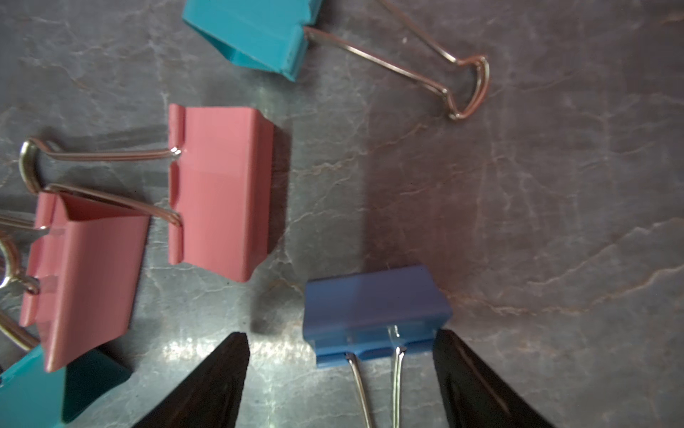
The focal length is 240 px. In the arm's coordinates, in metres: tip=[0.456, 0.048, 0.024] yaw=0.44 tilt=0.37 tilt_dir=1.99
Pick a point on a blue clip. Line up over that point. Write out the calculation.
Blue clip: pixel (373, 311)
Going straight down, the gripper lands at: (339, 348)
Error right in the picture ≈ 0.011 m
Error up in the picture ≈ 0.019 m
Picture right, in the arm's axes = (cos(yaw), sin(yaw)) = (cos(0.44), sin(0.44)) = (0.905, 0.426)
Picture up, in the arm's axes = (-sin(yaw), cos(yaw)) = (-0.426, 0.905)
Move = error right × picture right + error up × picture up = 0.011 × (0.905, 0.426) + 0.019 × (-0.426, 0.905) = (0.002, 0.022) m
New position = tip + move = (0.456, 0.048) + (0.002, 0.022) = (0.458, 0.070) m
Distance to move = √(0.002² + 0.022²) = 0.022 m
Already lined up (within 0.02 m)? 0.022 ≥ 0.02, so no
